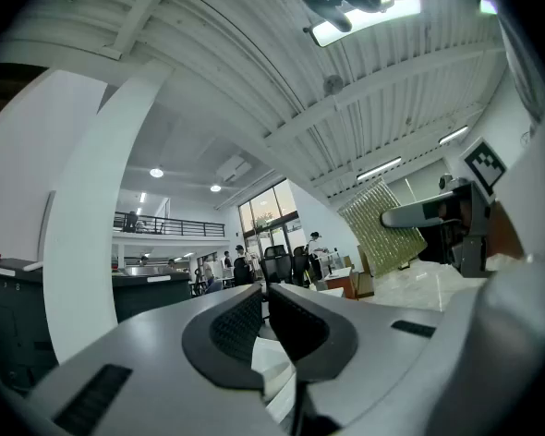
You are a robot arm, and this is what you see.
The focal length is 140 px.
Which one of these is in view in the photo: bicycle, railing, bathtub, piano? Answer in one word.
Railing
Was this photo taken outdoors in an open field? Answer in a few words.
No, it's indoors.
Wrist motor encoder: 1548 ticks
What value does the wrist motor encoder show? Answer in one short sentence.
The wrist motor encoder shows 1548 ticks.
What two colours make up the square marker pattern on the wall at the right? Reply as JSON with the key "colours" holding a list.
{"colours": ["black", "white"]}
Tell me how far into the scene the point at column 352, row 152 sits, measured from the camera. (in metres) Round it.
Roughly 2.6 m.
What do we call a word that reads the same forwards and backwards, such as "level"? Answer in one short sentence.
It is called a palindrome.
